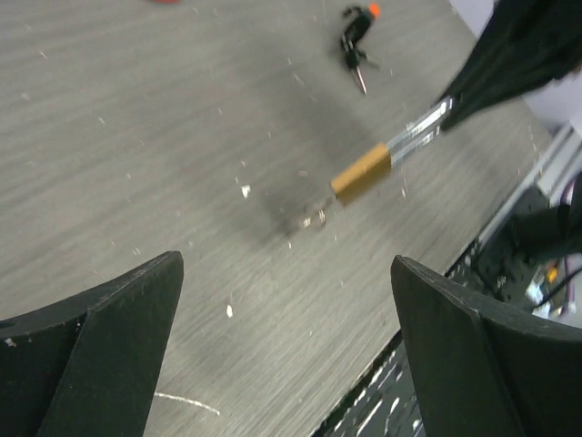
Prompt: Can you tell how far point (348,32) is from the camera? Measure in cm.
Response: about 41.3 centimetres

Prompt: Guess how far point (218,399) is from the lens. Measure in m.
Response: about 0.259 metres

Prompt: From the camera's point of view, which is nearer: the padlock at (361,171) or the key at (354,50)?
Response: the padlock

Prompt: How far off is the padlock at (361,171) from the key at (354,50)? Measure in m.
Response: about 0.242 metres

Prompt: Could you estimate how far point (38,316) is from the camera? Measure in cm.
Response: about 7.9 centimetres

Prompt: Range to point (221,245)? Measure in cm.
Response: about 29.6 centimetres

